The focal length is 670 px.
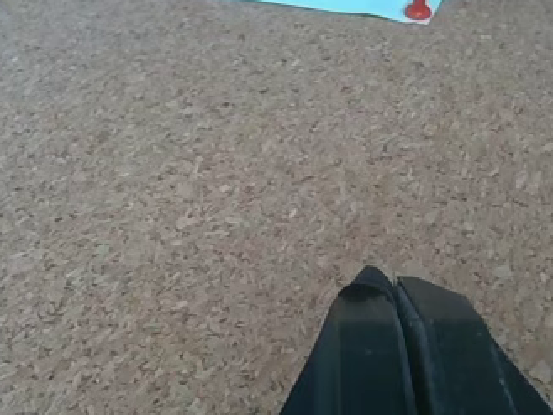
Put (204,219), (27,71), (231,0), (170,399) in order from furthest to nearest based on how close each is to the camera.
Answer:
1. (231,0)
2. (27,71)
3. (204,219)
4. (170,399)

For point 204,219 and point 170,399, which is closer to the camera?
point 170,399

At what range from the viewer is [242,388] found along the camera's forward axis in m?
0.102

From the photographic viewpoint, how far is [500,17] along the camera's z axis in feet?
0.602

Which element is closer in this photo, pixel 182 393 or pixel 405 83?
pixel 182 393

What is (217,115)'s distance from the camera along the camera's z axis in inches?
6.25

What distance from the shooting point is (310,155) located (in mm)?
144

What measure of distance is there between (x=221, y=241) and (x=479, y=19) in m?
0.106

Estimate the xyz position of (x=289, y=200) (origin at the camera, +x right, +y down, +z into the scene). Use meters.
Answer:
(0.003, -0.001, 0.134)

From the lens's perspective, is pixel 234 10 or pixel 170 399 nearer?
pixel 170 399

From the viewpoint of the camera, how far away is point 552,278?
0.367 feet

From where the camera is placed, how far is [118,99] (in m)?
0.168

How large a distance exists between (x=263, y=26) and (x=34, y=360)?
4.59 inches

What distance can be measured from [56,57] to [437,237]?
0.395 feet

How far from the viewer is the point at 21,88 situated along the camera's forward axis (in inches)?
6.97

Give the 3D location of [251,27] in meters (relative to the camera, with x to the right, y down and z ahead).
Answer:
(-0.007, -0.050, 0.191)

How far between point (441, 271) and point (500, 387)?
4.5cm

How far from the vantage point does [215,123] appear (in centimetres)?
15.6

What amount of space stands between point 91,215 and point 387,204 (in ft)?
0.193

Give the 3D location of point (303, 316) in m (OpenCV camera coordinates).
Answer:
(0.005, 0.019, 0.112)

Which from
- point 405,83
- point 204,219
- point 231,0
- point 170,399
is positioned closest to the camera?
point 170,399

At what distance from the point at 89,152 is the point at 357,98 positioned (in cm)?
6.2

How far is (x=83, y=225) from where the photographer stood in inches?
5.29
